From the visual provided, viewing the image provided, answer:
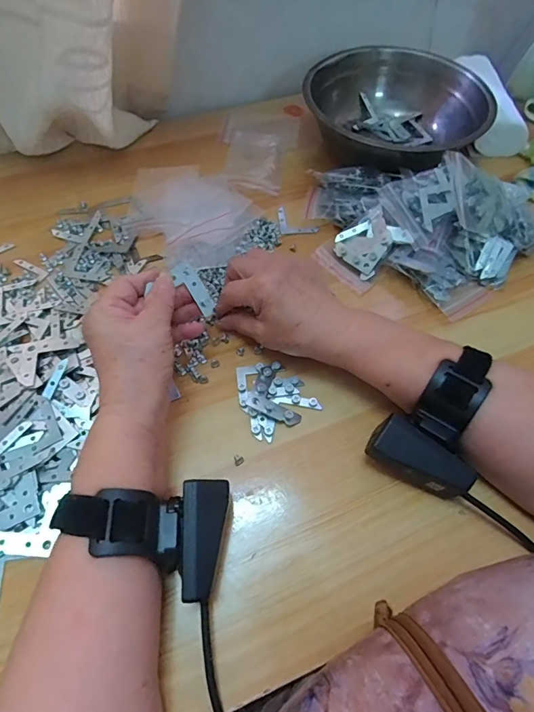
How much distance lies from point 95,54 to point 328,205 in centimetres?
26.0

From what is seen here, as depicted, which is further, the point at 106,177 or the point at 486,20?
the point at 486,20

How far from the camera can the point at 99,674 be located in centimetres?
20.3

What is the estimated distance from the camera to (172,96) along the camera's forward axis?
0.553m

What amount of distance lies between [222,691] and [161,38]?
59.3 centimetres

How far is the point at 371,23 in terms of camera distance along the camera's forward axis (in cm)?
56.6

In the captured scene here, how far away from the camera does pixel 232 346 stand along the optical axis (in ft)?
1.220

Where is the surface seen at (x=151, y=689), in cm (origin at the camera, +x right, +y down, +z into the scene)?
(-6.1, 17.7, 22.2)

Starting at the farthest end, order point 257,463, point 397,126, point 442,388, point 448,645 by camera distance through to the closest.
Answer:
point 397,126 > point 257,463 > point 442,388 > point 448,645

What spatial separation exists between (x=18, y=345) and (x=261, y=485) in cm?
24.1

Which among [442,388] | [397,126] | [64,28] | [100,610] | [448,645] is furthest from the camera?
[397,126]

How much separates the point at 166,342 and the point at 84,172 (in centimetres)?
33.2

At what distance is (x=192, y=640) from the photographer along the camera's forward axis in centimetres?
26.1

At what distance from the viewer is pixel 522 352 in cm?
38.5

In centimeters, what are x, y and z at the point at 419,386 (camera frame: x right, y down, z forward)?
(10.9, 2.2, 29.8)

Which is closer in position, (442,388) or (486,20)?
(442,388)

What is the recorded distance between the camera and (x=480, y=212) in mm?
397

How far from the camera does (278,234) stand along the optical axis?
447 mm

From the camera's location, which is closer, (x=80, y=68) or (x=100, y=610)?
(x=100, y=610)

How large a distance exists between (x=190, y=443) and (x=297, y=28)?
1.773 feet

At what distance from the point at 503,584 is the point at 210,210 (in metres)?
0.394

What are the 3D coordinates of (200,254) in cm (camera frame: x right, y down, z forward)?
(-6.7, -10.3, 42.4)

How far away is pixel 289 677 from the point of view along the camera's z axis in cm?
25.2
